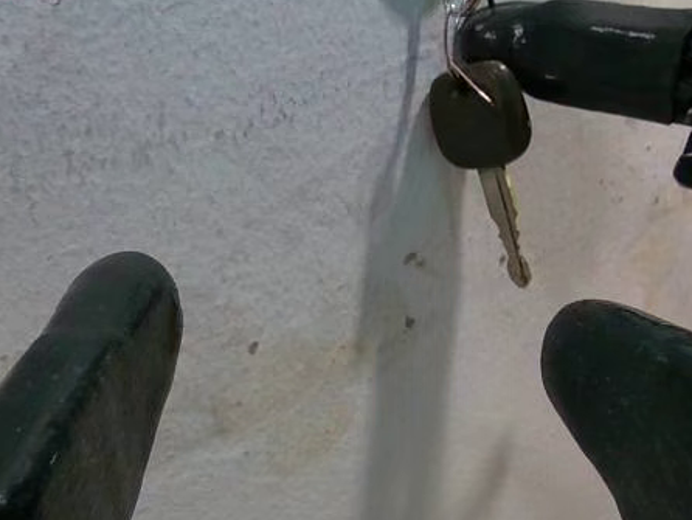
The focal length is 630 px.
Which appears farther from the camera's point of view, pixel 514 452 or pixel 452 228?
pixel 514 452

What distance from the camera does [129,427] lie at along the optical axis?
3.03 inches

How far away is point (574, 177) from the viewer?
273 mm

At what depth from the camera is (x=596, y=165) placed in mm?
280

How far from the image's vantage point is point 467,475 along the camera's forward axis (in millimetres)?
290

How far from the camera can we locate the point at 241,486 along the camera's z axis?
210 millimetres

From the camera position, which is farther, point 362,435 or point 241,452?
point 362,435

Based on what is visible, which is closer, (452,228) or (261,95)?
(261,95)

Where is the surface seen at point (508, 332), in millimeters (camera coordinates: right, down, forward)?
(70, 32, 277)

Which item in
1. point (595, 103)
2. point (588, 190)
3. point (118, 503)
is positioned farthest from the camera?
point (588, 190)

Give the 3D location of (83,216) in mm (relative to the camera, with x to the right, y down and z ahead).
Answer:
(-65, -11, 154)

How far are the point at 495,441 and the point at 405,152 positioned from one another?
0.508 ft

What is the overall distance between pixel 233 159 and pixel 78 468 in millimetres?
123

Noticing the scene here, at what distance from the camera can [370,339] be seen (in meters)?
0.228

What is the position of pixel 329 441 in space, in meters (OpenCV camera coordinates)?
(-0.006, 0.067, 0.230)

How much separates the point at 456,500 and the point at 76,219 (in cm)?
21.7

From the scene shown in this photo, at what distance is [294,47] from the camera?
0.177m

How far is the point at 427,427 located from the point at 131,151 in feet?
0.552

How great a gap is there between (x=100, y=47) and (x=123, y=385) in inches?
3.95

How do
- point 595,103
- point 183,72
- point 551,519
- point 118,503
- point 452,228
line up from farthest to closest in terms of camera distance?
point 551,519
point 452,228
point 595,103
point 183,72
point 118,503

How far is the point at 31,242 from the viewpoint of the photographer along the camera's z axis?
14.8 cm

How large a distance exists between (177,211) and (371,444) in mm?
126

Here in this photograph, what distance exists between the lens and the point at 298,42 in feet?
0.581
